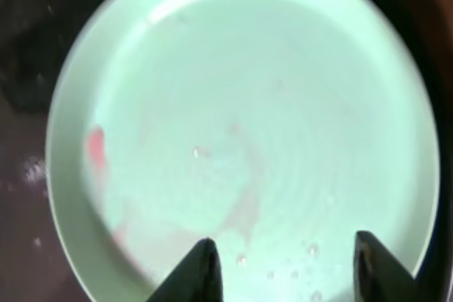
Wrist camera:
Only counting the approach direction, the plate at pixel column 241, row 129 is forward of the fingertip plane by 12.6 cm.
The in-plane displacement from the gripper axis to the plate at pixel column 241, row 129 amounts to 1.6 cm left and 3.3 cm down.
